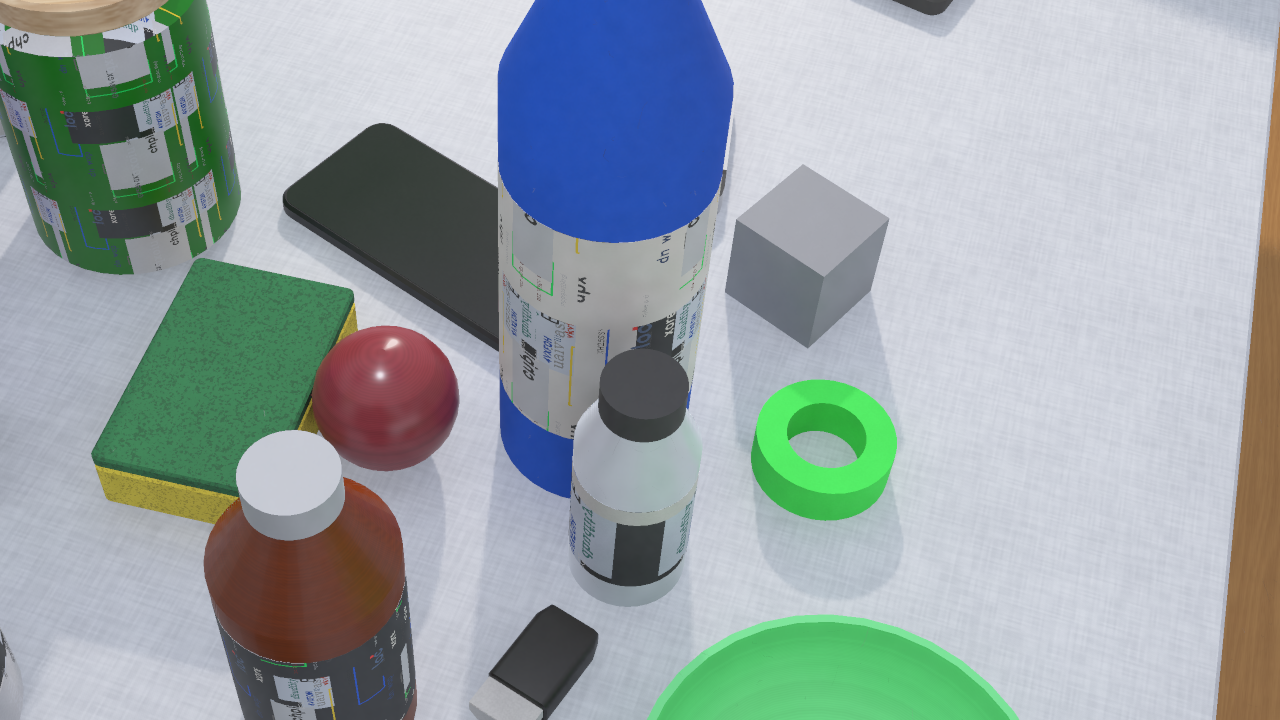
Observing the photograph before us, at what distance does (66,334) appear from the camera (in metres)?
0.675

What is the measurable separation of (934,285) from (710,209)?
0.214m

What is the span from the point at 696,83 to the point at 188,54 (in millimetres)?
238

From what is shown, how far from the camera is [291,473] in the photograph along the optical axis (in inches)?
18.33

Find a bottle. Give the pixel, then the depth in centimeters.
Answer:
(311,589), 47.6 centimeters

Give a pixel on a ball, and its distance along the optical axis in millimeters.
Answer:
(385, 398), 601 millimeters

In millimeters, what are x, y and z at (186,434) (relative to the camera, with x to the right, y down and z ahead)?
(-171, 28, 610)

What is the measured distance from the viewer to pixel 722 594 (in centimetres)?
61.6

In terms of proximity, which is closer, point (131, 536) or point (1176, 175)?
point (131, 536)

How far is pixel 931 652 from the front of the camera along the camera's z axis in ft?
1.850

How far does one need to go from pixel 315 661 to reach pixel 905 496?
0.262 metres

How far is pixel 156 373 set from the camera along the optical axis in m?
0.627

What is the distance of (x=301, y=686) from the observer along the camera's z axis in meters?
0.504

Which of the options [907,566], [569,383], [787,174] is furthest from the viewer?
[787,174]

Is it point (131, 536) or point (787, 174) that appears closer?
point (131, 536)

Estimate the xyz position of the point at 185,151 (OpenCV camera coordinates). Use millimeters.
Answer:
(-184, -85, 655)

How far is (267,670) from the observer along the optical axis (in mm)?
499

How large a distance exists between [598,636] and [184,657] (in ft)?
0.493

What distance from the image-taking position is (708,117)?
0.502 meters
